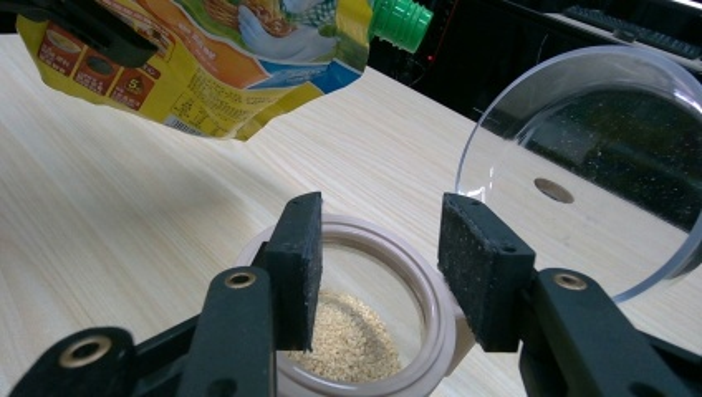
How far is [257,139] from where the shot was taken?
0.356 m

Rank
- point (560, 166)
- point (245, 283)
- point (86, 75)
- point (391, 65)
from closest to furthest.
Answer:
point (245, 283)
point (560, 166)
point (86, 75)
point (391, 65)

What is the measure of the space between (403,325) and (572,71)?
17.2 centimetres

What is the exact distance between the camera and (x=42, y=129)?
0.943 feet

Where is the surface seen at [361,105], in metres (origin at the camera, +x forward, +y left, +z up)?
(0.486, -0.016, 0.128)

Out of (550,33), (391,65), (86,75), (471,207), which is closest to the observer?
(471,207)

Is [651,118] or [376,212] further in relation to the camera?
[376,212]

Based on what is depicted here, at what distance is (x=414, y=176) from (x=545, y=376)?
31.9 cm

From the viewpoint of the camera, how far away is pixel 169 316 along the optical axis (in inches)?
7.76

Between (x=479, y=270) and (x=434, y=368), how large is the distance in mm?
48

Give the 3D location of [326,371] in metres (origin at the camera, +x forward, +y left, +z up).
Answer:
(0.138, 0.009, -0.066)

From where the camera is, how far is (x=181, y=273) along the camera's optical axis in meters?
0.219

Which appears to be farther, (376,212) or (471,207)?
(376,212)

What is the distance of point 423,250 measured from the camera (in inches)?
11.47

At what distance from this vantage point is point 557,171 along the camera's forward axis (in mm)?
132

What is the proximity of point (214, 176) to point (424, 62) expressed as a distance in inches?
79.49

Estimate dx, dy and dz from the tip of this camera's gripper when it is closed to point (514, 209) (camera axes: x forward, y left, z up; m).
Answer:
(0.030, -0.056, 0.004)

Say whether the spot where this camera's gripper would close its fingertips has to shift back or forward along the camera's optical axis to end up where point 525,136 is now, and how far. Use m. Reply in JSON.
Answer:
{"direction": "forward", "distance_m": 0.025}

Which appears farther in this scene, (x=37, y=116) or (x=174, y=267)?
(x=37, y=116)

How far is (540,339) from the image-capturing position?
0.069 meters

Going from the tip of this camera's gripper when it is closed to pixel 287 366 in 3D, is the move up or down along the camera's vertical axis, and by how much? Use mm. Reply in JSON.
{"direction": "down", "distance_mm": 32}

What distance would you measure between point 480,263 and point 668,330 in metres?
0.330

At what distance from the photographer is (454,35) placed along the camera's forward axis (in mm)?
1930

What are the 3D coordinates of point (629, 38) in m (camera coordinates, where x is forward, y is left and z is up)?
(1.123, -0.883, 0.507)

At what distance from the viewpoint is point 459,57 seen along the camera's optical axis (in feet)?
6.311

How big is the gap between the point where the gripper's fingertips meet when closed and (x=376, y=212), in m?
0.203

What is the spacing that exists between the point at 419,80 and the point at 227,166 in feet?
6.533
